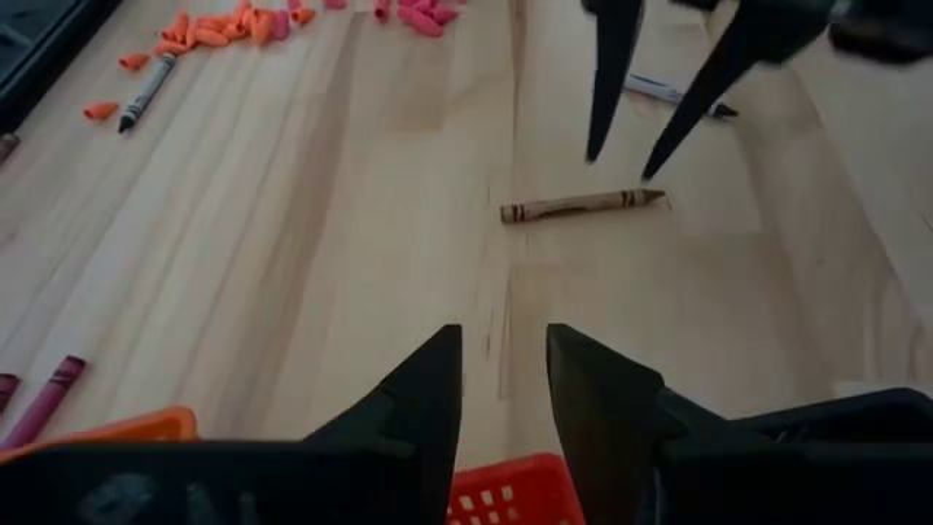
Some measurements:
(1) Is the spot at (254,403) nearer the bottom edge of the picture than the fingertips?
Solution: yes
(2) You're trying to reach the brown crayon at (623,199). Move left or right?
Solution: right
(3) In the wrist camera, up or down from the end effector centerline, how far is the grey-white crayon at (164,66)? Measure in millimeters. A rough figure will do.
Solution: up by 79
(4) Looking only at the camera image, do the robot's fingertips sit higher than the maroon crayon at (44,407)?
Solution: yes
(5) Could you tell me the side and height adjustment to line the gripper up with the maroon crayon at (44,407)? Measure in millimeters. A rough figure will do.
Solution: left by 221 and down by 89
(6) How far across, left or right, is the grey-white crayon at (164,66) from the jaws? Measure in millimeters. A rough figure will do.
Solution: left by 263
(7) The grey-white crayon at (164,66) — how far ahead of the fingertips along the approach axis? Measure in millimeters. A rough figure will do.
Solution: 320
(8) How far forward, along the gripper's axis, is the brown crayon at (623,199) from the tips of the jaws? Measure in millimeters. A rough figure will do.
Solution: 167
